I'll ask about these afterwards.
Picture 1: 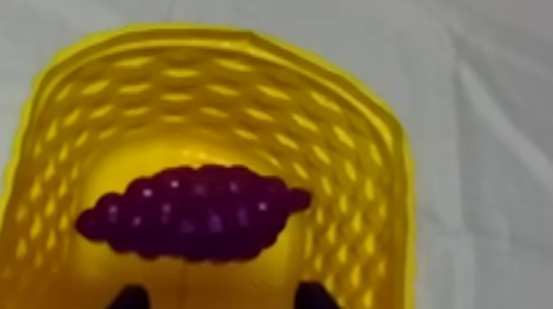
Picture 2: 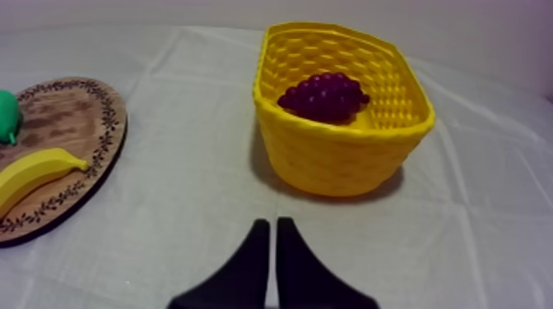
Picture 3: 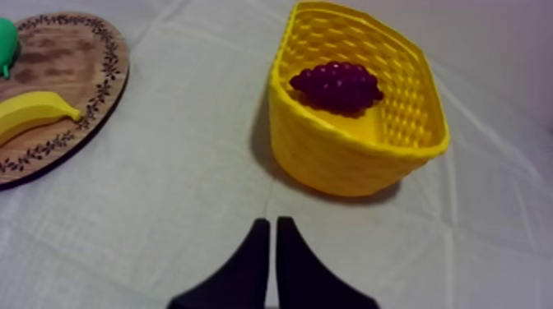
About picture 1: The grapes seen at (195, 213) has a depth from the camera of 10.6 inches.
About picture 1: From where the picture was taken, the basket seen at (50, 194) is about 9.8 inches away.
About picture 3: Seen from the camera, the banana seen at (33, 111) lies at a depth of 9.9 inches.
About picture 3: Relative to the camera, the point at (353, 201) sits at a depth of 13.0 inches.
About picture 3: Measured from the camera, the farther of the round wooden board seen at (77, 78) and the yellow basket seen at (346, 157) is the round wooden board.
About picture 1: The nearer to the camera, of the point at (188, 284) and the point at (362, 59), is the point at (188, 284).
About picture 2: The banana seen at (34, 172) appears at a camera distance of 10.8 inches.
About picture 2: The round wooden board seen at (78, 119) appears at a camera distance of 14.5 inches.
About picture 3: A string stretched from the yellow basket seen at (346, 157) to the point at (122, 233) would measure 7.8 inches.
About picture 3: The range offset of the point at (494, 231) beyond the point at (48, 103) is 4.1 inches.
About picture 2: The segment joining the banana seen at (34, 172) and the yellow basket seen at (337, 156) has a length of 12.6 inches.
